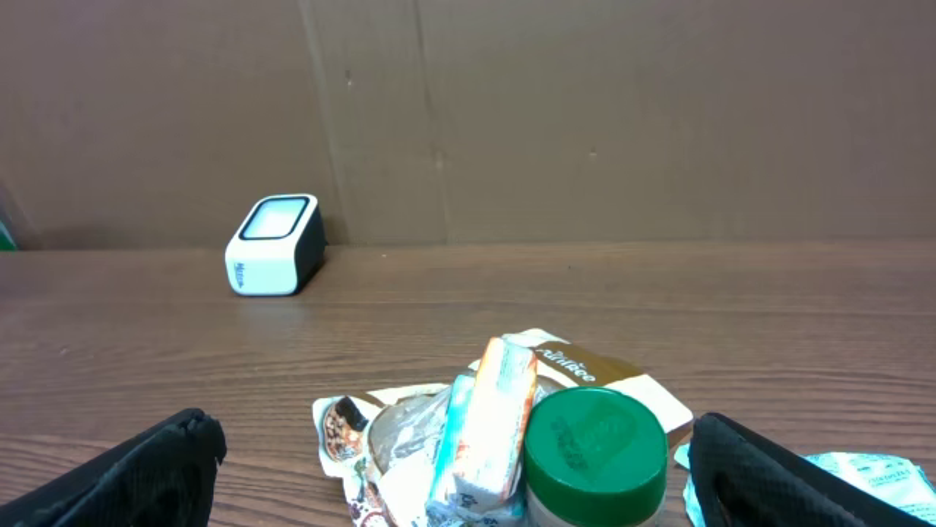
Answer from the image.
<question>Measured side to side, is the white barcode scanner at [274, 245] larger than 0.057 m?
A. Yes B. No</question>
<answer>A</answer>
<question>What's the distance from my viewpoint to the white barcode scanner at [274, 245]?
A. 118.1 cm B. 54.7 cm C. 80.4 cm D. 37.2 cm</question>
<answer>B</answer>
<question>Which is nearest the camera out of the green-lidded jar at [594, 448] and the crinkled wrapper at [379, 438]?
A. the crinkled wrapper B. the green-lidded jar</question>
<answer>B</answer>
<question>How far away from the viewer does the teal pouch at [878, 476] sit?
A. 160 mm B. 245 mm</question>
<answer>B</answer>
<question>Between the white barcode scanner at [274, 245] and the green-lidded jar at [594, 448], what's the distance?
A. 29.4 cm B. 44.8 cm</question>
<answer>B</answer>
